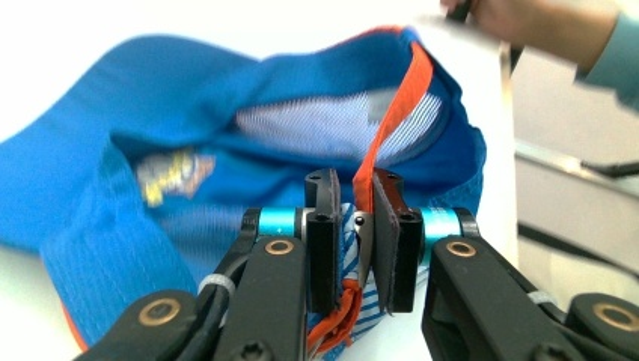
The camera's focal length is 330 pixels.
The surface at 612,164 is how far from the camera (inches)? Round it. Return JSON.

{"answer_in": 49}

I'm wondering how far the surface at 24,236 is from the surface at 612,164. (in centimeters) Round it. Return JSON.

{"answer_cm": 168}

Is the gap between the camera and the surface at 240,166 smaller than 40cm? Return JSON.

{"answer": true}

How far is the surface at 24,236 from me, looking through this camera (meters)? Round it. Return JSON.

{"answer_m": 0.13}

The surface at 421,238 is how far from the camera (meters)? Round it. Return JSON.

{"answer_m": 0.08}

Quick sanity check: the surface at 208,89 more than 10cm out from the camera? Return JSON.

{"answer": true}

